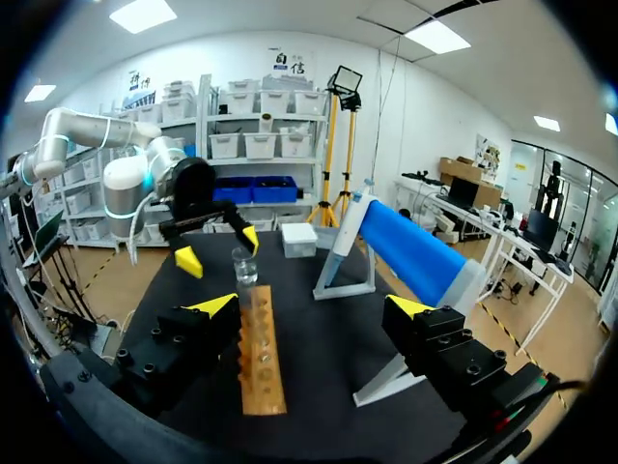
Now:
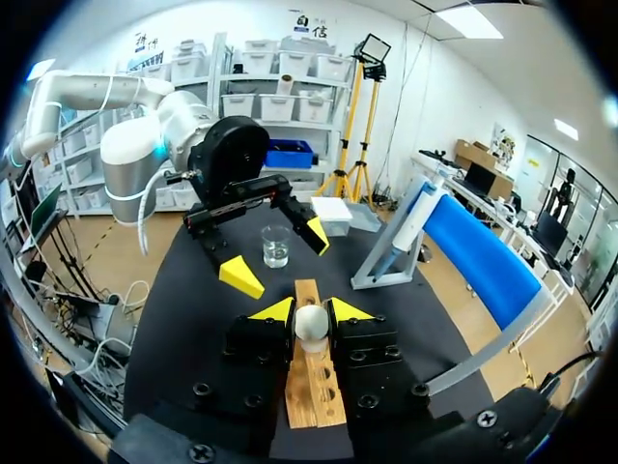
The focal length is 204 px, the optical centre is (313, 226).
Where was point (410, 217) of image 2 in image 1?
[344, 224]
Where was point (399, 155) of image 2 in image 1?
[383, 181]
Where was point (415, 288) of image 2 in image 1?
[377, 297]
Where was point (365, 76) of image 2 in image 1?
[342, 108]
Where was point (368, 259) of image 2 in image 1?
[323, 271]
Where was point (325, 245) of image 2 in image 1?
[255, 246]
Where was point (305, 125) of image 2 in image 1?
[288, 160]
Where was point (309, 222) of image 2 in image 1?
[244, 229]
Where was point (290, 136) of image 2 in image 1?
[276, 173]
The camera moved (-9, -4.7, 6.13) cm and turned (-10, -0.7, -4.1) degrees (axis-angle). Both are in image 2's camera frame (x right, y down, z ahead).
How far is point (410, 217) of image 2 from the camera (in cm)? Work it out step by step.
In image 1: (344, 224)
Lens distortion: too large to triangulate
Estimated depth ≈ 28.9 cm
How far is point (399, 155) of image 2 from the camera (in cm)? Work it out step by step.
In image 1: (383, 181)
Lens distortion: too large to triangulate
Estimated depth ≈ 248.0 cm
